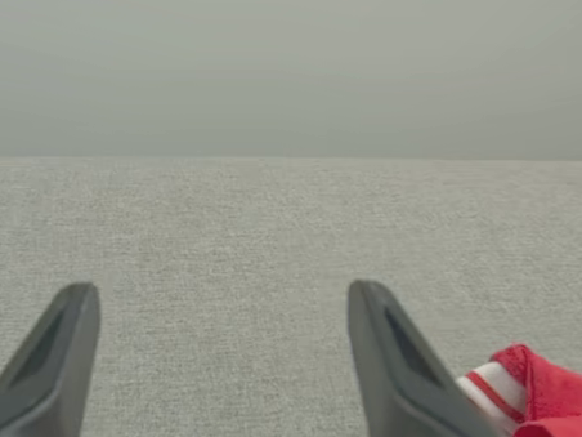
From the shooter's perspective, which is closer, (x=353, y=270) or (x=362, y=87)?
(x=353, y=270)

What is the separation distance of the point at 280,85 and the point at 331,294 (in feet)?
1.33

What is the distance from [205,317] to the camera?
27.6 cm

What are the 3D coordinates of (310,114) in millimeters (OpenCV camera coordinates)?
(19, -113, 698)

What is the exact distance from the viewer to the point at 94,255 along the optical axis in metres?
0.30

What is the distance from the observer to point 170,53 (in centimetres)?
62.7

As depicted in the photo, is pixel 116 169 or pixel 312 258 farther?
pixel 116 169

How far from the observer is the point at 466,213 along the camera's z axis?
40.3cm

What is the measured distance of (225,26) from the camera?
626 millimetres

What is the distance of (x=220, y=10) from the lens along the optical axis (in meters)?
0.62

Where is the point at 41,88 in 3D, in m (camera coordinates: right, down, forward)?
(-0.252, -0.133, 0.616)

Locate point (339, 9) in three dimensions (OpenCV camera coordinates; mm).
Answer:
(45, -204, 643)

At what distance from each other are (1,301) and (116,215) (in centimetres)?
9.3

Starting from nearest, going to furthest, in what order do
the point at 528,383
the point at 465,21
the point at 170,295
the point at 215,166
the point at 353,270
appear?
the point at 528,383 < the point at 170,295 < the point at 353,270 < the point at 215,166 < the point at 465,21

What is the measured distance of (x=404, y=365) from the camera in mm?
90

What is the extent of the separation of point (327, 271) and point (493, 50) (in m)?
0.47

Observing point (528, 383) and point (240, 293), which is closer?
point (528, 383)

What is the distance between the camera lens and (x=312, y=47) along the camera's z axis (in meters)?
0.66

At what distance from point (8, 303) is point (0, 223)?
0.07m

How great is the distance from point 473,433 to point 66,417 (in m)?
0.05

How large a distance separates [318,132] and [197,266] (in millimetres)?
427

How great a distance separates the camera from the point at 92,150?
0.66 metres

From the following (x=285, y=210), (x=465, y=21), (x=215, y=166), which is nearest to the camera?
(x=285, y=210)
